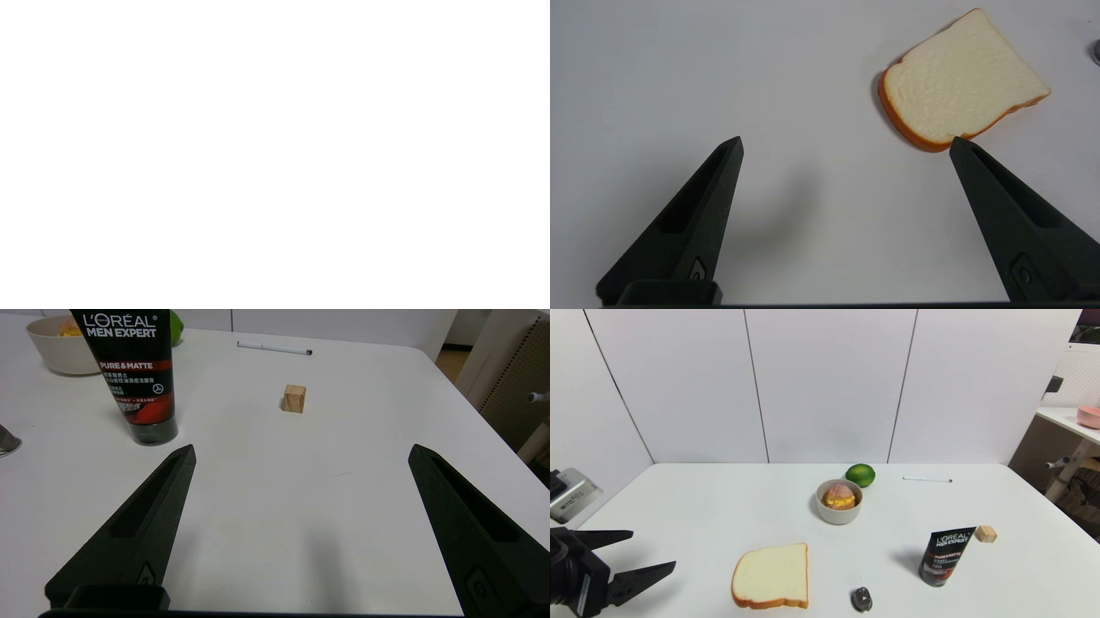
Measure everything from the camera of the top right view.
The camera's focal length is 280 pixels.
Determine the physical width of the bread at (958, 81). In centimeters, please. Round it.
Looks like 14 cm.
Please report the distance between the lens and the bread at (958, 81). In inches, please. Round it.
It's roughly 10 in from the lens.
